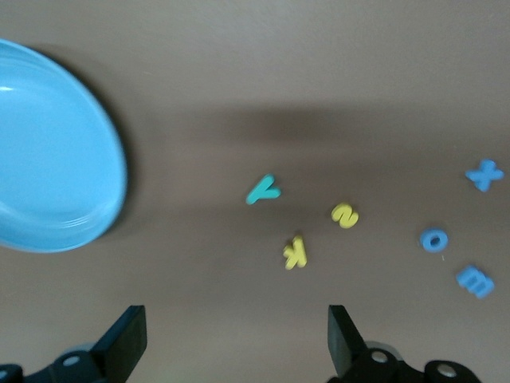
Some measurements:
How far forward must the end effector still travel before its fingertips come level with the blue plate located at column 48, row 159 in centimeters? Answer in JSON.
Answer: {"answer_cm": 13.6}
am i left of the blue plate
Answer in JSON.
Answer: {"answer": false}
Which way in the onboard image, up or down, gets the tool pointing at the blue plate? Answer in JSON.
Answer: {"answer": "up"}
